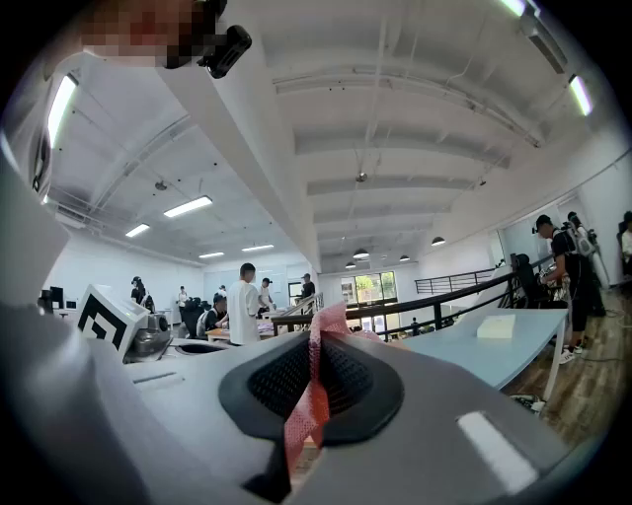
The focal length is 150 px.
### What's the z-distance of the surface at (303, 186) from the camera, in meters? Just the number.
3.396

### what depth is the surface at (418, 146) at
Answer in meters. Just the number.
2.211

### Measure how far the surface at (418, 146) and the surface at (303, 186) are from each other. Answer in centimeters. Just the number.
266.7

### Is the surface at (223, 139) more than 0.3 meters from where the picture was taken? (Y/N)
Y

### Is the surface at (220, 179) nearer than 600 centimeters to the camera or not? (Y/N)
Y

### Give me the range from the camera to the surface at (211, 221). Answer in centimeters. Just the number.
449.1

